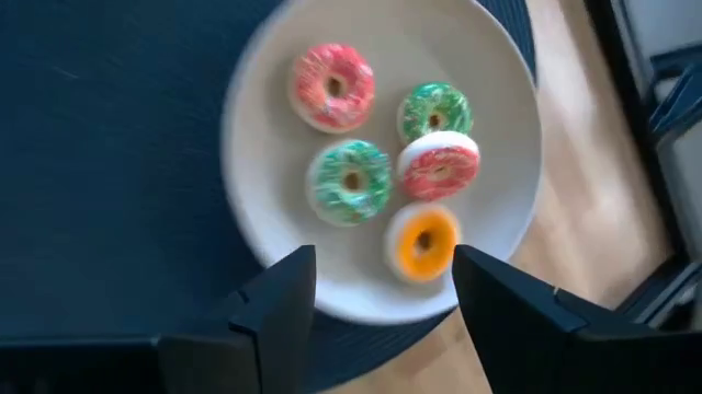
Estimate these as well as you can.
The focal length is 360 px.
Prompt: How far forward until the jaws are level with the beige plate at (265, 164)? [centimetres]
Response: 9.6 cm

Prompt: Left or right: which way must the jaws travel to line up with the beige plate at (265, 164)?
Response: Left

